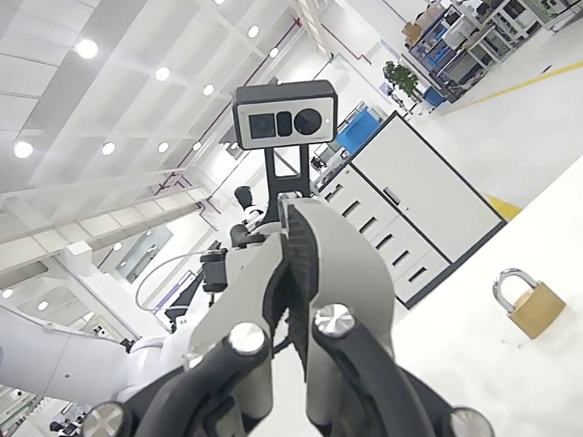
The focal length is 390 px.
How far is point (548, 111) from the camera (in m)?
2.812
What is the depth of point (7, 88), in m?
3.294
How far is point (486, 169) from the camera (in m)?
2.986
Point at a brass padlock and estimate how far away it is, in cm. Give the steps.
Pixel: (537, 306)
Endpoints: (508, 316), (540, 282)
Apparent span = √((540 - 508)² + (316 - 282)²) = 47 px
Actual span ≈ 4.2 cm
Distance = focal length × actual span / apparent span = 390 × 4.2 / 47 = 34.9 cm
